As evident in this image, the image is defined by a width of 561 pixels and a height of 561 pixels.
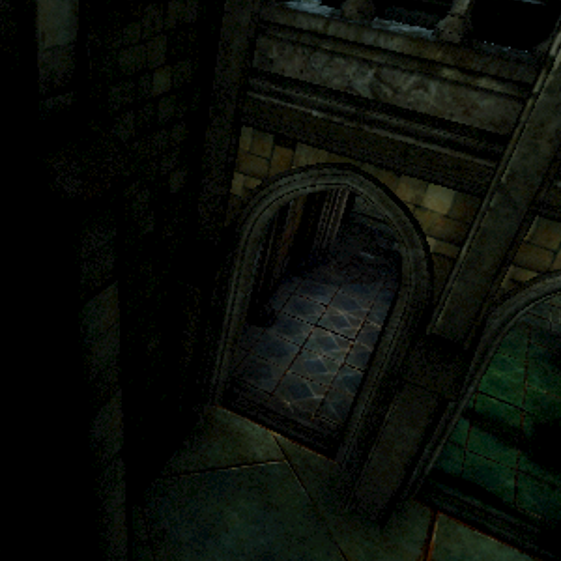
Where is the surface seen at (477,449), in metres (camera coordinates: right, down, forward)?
(3.17, 2.81, 10.47)

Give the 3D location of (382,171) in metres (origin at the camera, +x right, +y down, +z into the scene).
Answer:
(1.06, -1.20, 6.81)

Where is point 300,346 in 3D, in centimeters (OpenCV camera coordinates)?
(30, 128, 1172)

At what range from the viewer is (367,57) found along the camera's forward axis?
621cm

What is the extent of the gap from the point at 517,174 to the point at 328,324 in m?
6.75

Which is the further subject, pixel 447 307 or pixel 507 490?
pixel 507 490

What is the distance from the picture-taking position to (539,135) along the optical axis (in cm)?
590

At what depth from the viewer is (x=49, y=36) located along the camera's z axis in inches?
138

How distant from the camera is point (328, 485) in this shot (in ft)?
29.0

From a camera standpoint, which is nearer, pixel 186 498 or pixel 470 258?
pixel 470 258

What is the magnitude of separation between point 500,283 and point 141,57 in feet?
14.1

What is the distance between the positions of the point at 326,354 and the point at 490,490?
3558 mm

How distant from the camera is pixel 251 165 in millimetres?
7328

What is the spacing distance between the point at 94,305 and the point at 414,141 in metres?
3.70

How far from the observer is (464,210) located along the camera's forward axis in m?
6.70

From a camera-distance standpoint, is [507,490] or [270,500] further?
[507,490]

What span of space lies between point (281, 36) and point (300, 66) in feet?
1.23

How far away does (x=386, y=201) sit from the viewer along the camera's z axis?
699cm

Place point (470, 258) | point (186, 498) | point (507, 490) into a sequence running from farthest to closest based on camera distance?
point (507, 490) → point (186, 498) → point (470, 258)

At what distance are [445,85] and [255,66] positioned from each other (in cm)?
203

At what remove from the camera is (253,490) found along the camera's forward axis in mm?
8443

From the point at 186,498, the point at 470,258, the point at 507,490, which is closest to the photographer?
the point at 470,258

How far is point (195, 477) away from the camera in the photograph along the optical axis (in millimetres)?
8382
